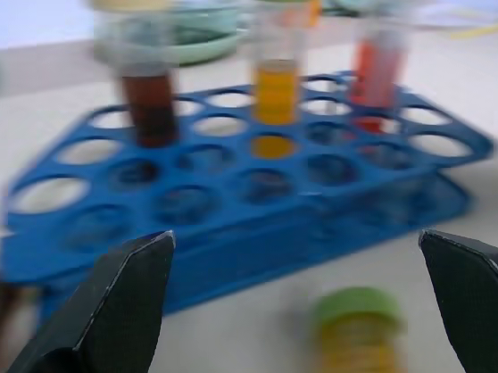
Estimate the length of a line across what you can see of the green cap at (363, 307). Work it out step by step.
Actual size ≈ 3.1 cm
Opposite edges: (314, 307), (399, 308)
Apparent size = √((399 − 314)² + (308 − 307)²) = 85 px
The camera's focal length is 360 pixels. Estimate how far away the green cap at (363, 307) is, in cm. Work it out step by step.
Distance from the camera = focal length × actual size ÷ apparent size = 360 × 3.1 ÷ 85 = 13.1 cm
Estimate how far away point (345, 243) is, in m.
0.194
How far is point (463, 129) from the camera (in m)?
0.209
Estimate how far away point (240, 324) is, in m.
0.160
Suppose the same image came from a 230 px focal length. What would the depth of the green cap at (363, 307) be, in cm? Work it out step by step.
Distance from the camera = focal length × actual size ÷ apparent size = 230 × 3.1 ÷ 85 = 8.4 cm
